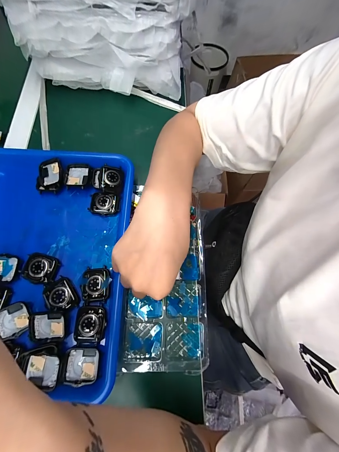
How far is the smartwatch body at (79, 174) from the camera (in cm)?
31.8
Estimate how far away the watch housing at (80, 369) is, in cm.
23.9
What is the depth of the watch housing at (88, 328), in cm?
25.3
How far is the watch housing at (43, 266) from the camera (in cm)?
27.2
